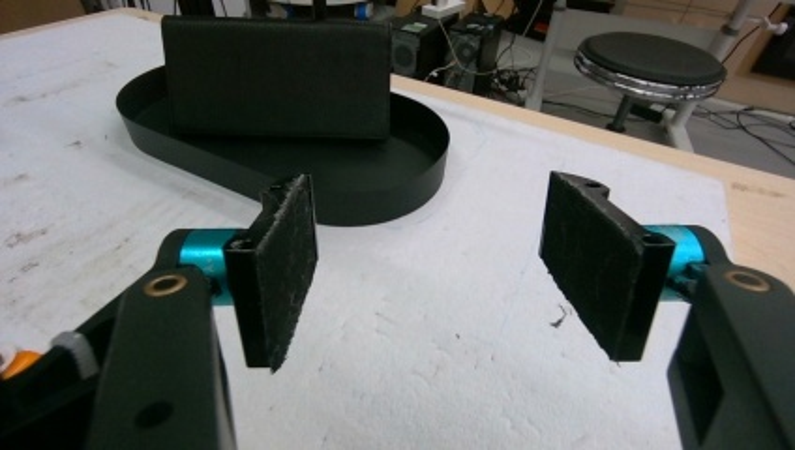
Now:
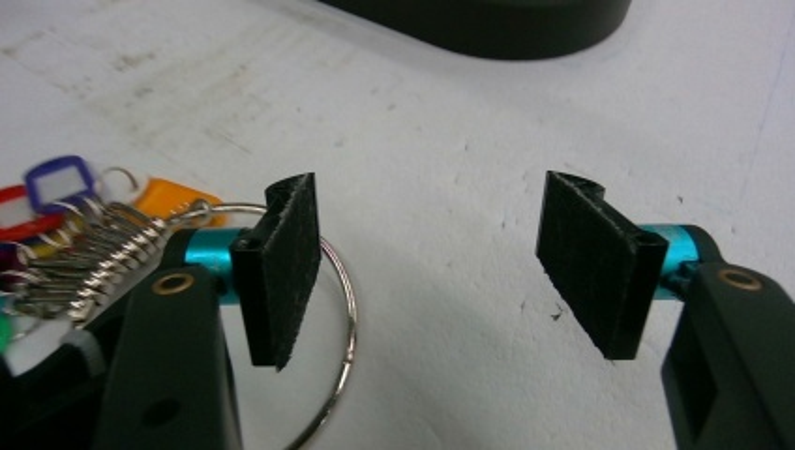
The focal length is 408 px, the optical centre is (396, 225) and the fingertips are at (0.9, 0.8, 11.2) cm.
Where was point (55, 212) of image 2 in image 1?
out of view
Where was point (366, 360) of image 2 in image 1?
out of view
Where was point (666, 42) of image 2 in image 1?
[467, 206]
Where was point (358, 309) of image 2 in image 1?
out of view
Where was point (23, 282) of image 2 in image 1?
out of view
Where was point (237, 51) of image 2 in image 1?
[124, 225]
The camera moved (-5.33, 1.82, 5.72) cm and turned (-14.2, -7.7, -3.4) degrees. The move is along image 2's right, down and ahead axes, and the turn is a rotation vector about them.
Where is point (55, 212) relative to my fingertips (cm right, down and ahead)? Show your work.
In image 1: out of view, so can't triangulate
Depth ≈ 15.4 cm
Right of the camera = (x - centre x) * depth / focal length = (55 - 396) * 15.4 / 408 = -12.9 cm
Down from the camera = (y - centre y) * depth / focal length = (212 - 225) * 15.4 / 408 = -0.5 cm
Offset = (right, down, depth) - fingertips = (-12.9, -0.5, 15.4) - (0.9, 0.8, 11.2) = (-13.8, -1.3, 4.2) cm
Between the fingers? no
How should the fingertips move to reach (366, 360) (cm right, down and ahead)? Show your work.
In image 1: out of view, so can't triangulate
Depth ≈ 12.9 cm
Right of the camera = (x - centre x) * depth / focal length = (366 - 396) * 12.9 / 408 = -0.9 cm
Down from the camera = (y - centre y) * depth / focal length = (360 - 225) * 12.9 / 408 = 4.3 cm
Offset = (right, down, depth) - fingertips = (-0.9, 4.3, 12.9) - (0.9, 0.8, 11.2) = (-1.8, 3.5, 1.7) cm
Between the fingers? no
